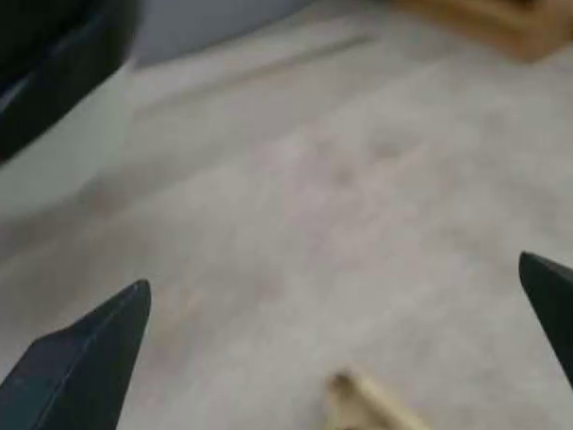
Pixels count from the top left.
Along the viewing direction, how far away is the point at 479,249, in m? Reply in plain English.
Looking through the camera, the point at 479,249 is about 0.571 m away.

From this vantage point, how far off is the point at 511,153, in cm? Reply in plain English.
The z-distance from the camera to the point at 511,153 is 75.0 cm.

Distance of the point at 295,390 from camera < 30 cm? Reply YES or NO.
NO

